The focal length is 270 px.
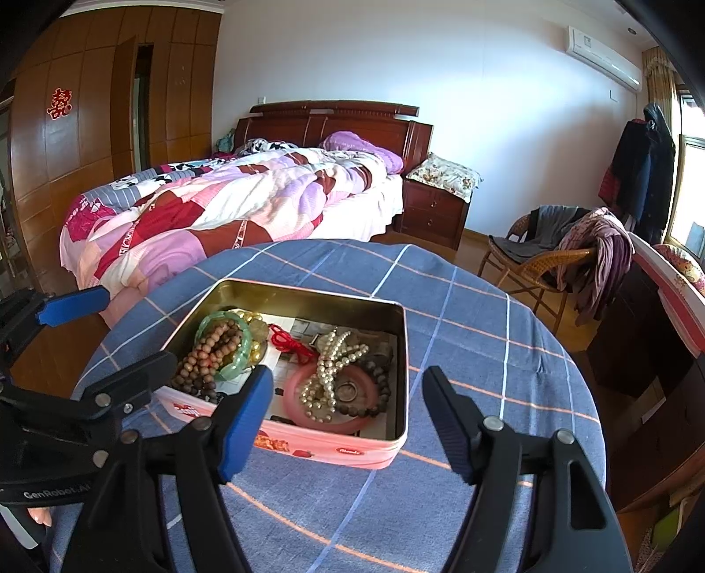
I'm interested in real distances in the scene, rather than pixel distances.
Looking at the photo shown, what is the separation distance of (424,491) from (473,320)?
8.76 inches

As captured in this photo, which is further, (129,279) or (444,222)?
(444,222)

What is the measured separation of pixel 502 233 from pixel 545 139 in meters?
0.972

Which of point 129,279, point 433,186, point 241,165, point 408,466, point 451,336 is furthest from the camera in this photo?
point 433,186

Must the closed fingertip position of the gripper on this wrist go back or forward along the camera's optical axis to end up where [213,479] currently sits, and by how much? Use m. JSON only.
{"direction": "back", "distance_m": 0.077}

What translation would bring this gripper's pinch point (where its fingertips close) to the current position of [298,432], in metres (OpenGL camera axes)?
(-0.028, -0.043, -0.021)

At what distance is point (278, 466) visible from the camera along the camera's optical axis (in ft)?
0.546

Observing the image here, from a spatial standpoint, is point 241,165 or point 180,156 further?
point 180,156

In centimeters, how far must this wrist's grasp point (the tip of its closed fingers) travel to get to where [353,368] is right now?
11.2

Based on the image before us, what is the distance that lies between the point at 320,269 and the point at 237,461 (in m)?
0.326

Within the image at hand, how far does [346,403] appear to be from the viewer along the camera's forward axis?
8.54 inches

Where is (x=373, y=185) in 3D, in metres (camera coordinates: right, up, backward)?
(0.177, 0.680, -1.489)

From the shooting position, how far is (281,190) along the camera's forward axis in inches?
32.23

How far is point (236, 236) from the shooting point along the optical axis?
0.614 m

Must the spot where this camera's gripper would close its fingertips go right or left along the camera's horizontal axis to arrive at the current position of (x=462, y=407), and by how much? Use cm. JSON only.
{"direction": "right", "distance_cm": 3.9}

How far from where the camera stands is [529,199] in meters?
1.776

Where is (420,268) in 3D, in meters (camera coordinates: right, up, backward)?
(0.117, 0.050, -0.402)

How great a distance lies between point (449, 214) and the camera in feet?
6.058

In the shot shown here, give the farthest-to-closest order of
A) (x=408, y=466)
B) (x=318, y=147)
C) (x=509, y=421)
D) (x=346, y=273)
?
(x=318, y=147) → (x=346, y=273) → (x=509, y=421) → (x=408, y=466)

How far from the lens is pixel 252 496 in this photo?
14.3 centimetres

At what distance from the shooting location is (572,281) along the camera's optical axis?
0.791 meters

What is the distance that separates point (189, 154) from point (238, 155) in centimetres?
132.2

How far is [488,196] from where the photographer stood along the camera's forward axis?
194.2 cm

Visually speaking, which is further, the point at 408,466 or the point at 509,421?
the point at 509,421

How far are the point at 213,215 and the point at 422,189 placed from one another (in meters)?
1.594

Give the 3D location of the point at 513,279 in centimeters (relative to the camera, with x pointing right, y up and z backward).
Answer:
(83.5, 10.6, -114.4)

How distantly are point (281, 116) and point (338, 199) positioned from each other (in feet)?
5.981
